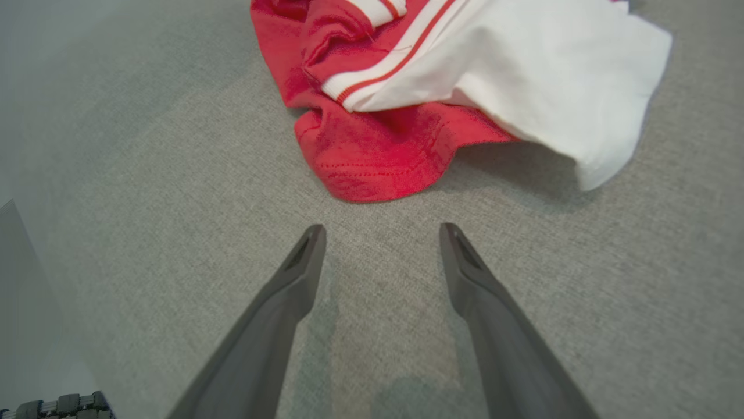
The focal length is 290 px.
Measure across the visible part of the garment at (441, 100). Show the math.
True size ≈ 16.1 cm
Endpoints: (285, 100), (647, 100)
Size in the image = 647 - 285 = 362 px
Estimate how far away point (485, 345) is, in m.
0.07
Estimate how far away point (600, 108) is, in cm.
9.7
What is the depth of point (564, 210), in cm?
11.3
